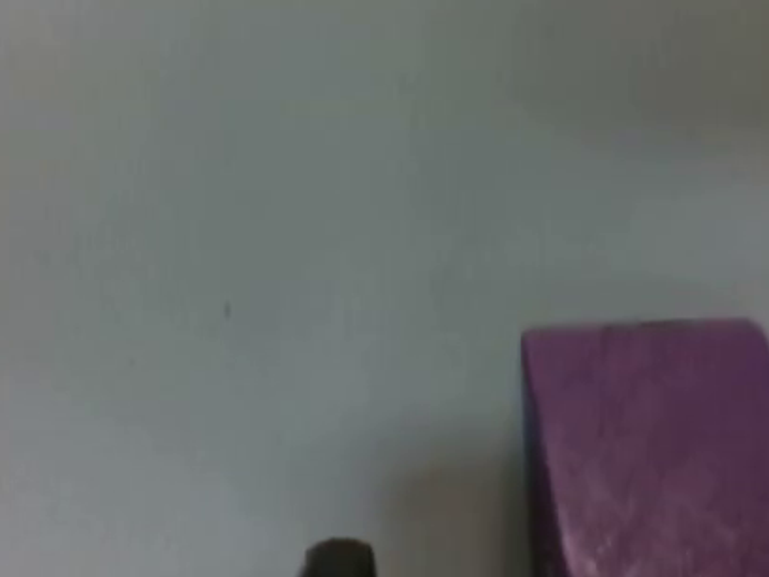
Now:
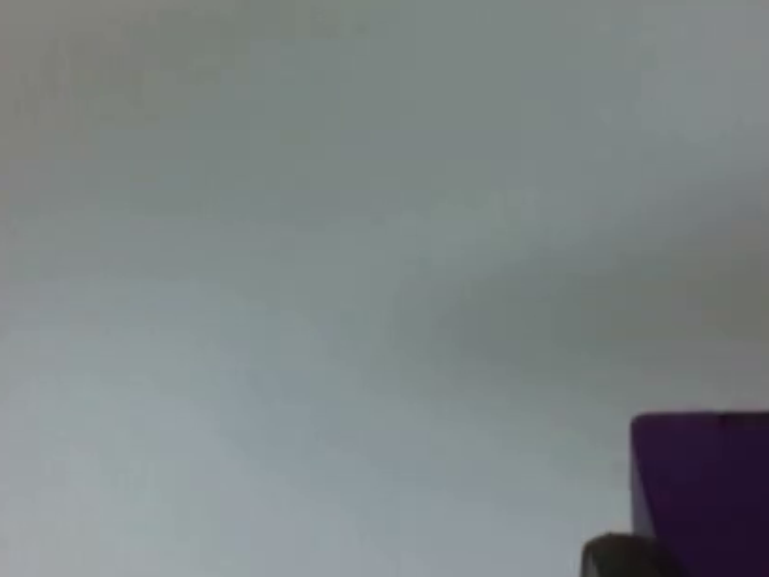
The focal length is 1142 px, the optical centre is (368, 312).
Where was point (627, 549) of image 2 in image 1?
on the gripper
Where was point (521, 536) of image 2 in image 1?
out of view
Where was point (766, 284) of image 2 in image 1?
out of view
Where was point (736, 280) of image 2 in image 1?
out of view
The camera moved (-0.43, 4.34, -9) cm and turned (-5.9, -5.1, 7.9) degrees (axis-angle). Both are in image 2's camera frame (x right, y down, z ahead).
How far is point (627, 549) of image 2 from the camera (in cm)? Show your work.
Match in image 1: it moves with the camera, so can't triangulate
Estimated depth ≈ 11.2 cm
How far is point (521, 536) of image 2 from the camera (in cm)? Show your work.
Match in image 1: out of view, so can't triangulate
Estimated depth ≈ 23.6 cm
